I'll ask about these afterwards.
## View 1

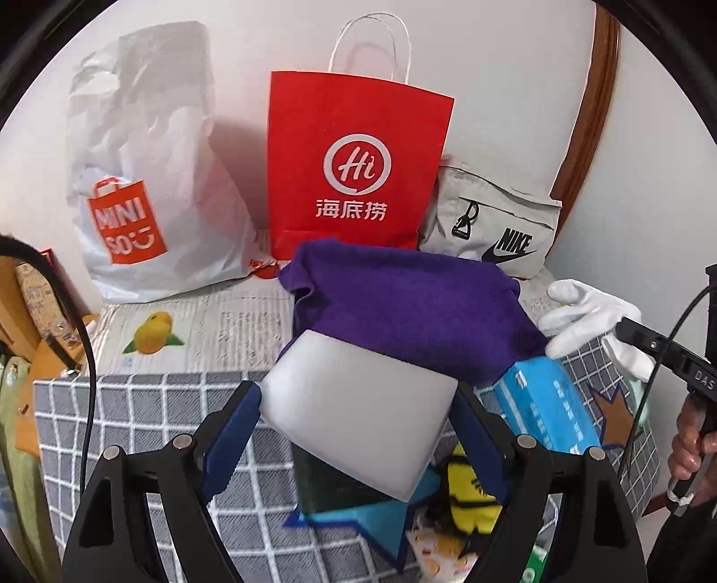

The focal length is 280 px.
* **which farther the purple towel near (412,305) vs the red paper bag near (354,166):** the purple towel
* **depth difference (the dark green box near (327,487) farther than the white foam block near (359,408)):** 0.05 m
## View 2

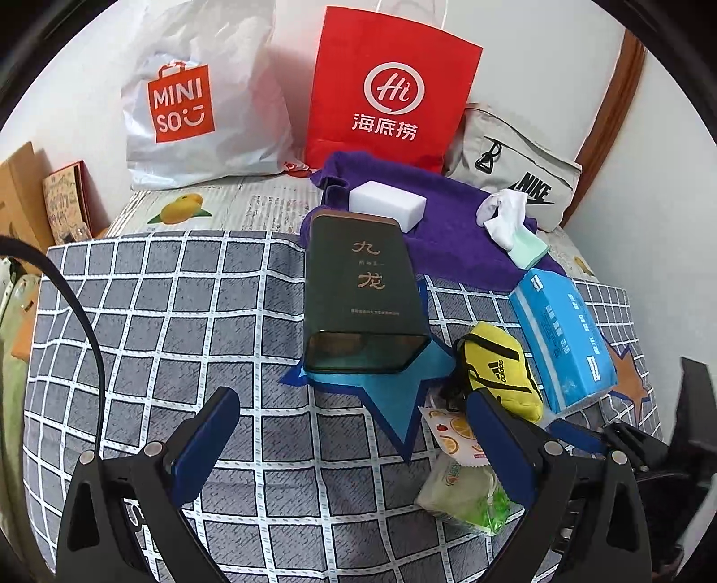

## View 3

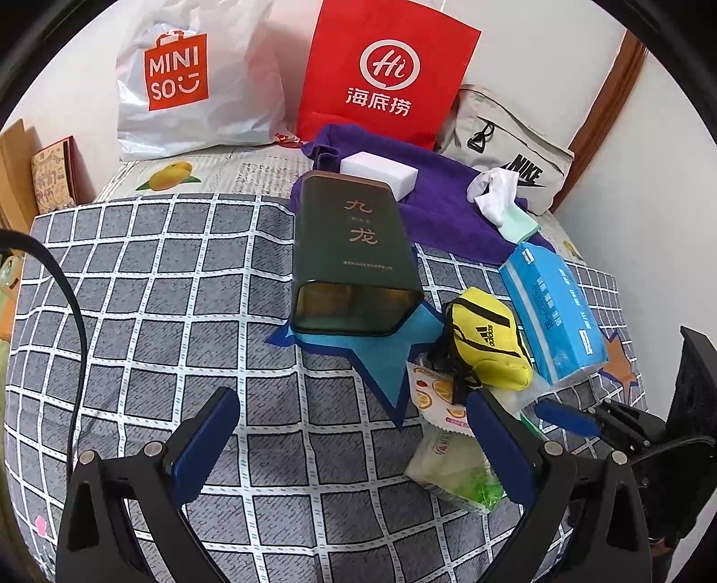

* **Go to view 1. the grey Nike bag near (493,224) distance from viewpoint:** 0.41 m
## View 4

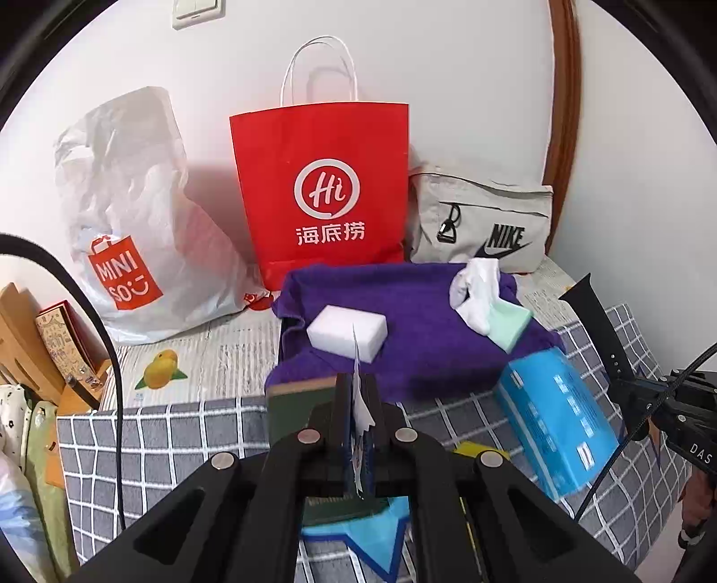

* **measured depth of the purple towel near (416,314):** 0.38 m
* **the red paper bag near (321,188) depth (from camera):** 0.33 m
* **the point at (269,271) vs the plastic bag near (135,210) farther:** the point at (269,271)
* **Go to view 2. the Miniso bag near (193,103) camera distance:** 0.20 m
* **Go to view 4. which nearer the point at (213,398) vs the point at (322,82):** the point at (213,398)
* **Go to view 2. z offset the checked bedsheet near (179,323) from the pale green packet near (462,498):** 0.06 m
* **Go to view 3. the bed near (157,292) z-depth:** 0.18 m
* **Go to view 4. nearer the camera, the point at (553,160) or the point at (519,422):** the point at (519,422)
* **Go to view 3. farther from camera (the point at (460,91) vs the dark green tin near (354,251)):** the point at (460,91)
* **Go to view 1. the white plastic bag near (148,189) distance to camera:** 0.19 m
